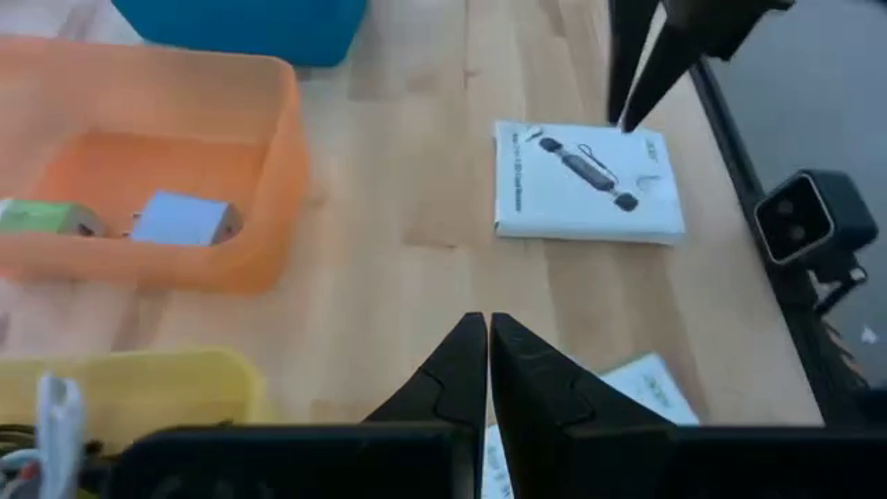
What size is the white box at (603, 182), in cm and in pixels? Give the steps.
Physical size ≈ 11.8 cm
Endpoints: (497, 178), (675, 186)
Apparent size = √((675 - 497)² + (186 - 178)²) = 178 px
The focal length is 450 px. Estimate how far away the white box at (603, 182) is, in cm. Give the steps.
Distance from the camera = focal length × physical size / apparent size = 450 × 11.8 / 178 = 29.8 cm
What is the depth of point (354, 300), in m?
0.261
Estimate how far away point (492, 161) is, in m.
0.315
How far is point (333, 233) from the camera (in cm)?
28.1
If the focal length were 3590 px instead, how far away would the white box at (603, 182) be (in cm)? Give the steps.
Distance from the camera = focal length × physical size / apparent size = 3590 × 11.8 / 178 = 238.0 cm
